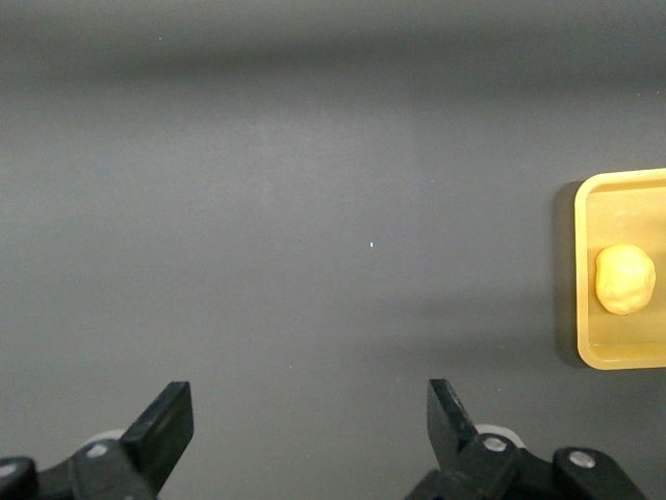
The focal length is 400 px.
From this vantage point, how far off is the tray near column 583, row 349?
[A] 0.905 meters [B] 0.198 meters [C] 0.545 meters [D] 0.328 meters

[C] 0.545 meters

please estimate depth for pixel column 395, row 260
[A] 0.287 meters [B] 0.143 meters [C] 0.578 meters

[C] 0.578 meters

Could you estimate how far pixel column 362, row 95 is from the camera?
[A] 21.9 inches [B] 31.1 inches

[A] 21.9 inches

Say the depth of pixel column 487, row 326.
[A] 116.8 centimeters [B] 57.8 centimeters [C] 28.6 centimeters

[B] 57.8 centimeters

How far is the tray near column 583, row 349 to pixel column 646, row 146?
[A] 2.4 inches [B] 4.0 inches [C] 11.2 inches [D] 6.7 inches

[C] 11.2 inches

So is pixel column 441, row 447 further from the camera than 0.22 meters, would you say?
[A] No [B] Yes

[A] No

